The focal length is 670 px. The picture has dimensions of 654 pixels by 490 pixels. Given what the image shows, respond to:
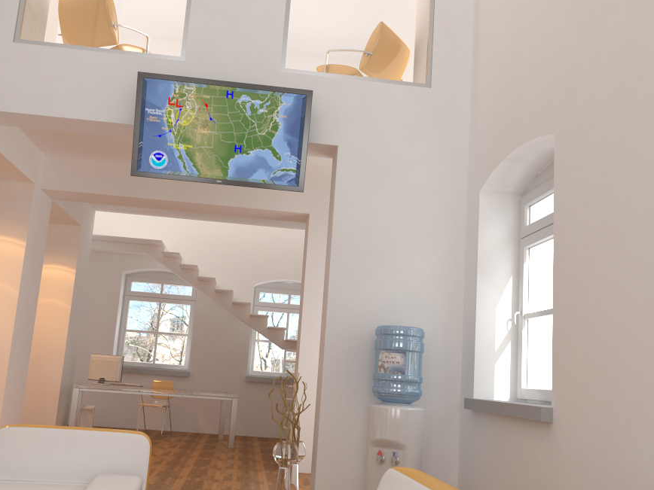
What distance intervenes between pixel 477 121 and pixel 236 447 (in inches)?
238

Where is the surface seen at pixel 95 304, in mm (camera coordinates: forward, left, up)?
(11318, 3974, -1021)

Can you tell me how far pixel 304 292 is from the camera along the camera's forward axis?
7.82 meters

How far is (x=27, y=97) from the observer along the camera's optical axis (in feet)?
17.6

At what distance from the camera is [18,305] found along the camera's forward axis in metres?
7.25

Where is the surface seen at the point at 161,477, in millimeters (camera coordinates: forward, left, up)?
(6389, 1606, -2262)

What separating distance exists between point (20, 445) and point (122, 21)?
11.6 feet

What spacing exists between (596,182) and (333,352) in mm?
2508

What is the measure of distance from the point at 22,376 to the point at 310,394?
3327mm

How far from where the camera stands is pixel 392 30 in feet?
19.4

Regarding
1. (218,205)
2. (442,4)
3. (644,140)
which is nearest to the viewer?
(644,140)

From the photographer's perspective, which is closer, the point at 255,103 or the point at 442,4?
the point at 255,103

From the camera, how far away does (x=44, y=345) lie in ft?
30.4

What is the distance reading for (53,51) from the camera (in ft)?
17.9

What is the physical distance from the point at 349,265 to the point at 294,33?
6.79ft

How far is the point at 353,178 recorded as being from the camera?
18.3ft

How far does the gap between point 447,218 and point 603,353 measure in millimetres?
2458

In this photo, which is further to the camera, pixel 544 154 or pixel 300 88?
pixel 300 88

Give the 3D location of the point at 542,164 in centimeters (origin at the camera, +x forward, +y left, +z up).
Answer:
(495, -158, 59)

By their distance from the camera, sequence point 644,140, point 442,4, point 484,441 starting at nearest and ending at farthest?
point 644,140, point 484,441, point 442,4

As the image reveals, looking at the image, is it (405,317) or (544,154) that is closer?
(544,154)

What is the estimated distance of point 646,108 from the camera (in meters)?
3.15

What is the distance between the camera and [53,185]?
770 cm
